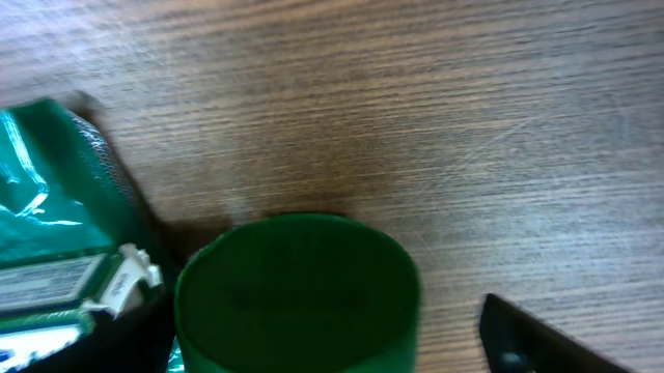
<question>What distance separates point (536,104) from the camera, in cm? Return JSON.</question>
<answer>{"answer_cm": 11.0}</answer>
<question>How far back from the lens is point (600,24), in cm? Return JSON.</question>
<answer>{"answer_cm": 10.0}</answer>
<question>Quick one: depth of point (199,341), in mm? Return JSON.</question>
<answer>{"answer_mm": 71}</answer>
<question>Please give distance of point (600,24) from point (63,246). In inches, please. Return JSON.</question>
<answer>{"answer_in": 7.1}</answer>
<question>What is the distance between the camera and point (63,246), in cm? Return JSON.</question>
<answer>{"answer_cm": 10.8}</answer>
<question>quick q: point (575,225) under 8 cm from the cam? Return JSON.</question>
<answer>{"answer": false}</answer>
